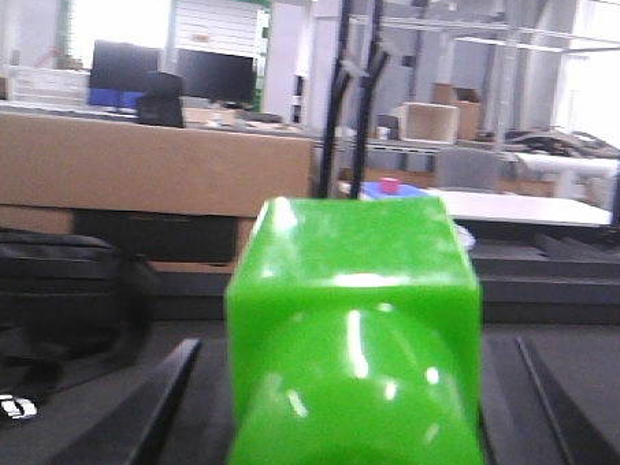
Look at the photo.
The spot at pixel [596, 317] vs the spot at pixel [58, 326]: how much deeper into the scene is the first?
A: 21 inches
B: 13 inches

B

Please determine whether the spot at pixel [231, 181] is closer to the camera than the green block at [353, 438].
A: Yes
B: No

B

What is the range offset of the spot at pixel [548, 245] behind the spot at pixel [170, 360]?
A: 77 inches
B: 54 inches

A

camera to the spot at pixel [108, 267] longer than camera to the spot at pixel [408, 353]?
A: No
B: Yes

B

